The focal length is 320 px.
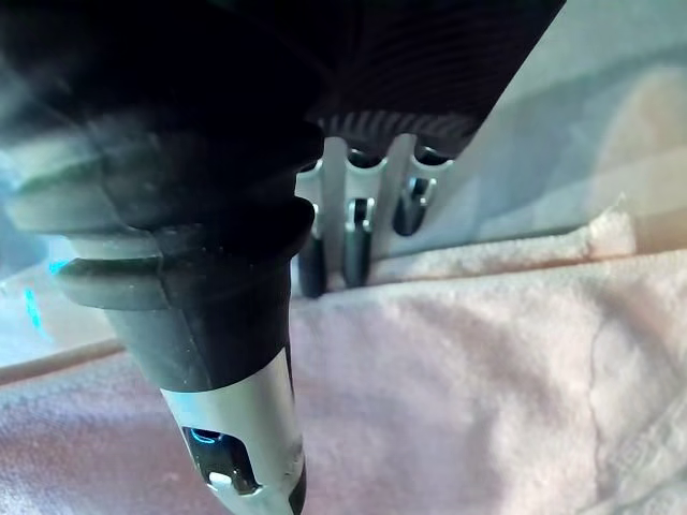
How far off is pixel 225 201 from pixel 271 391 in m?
0.051

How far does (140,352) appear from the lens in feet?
0.217

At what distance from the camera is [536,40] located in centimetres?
6.4

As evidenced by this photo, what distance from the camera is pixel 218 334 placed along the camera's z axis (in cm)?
6.5

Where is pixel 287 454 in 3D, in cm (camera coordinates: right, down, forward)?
(-1.4, 5.5, 9.7)

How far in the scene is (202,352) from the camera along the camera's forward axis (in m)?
0.066

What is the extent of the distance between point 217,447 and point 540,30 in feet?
0.387

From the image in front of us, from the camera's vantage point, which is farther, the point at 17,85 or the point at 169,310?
the point at 169,310

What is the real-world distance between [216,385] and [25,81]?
60 mm

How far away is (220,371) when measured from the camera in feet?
0.230

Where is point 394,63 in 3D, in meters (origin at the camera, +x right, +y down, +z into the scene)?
(0.012, -0.043, 0.067)

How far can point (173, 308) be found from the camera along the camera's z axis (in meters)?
0.059

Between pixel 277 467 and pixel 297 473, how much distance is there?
0.043 ft

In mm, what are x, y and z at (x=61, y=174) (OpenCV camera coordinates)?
(-37, -13, 44)

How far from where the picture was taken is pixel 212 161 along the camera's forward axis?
0.048m

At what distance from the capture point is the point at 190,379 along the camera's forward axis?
0.070 meters

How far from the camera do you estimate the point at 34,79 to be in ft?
0.117

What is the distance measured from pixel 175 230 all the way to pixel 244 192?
1.3 centimetres

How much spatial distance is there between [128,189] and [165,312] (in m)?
0.023

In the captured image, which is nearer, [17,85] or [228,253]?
[17,85]
